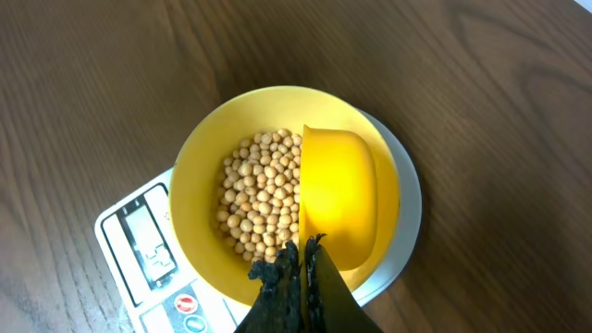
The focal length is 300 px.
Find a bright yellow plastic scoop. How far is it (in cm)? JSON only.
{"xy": [338, 171], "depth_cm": 10.9}
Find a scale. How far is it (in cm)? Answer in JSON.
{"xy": [173, 303], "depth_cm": 19.8}
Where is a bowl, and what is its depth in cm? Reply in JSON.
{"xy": [270, 109], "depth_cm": 18.5}
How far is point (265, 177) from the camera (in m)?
0.186
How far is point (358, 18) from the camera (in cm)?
29.6
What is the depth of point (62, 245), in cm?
22.8
